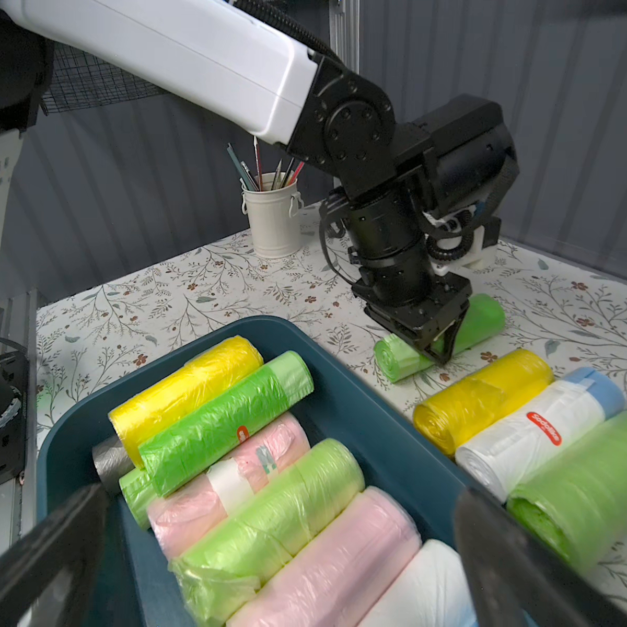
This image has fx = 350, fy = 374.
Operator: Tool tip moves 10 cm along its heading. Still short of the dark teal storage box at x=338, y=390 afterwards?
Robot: yes
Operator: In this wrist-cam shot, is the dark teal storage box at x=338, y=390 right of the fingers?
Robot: yes
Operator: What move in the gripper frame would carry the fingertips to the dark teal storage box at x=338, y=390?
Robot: right by 4.8 cm; down by 11.5 cm; forward by 19.0 cm
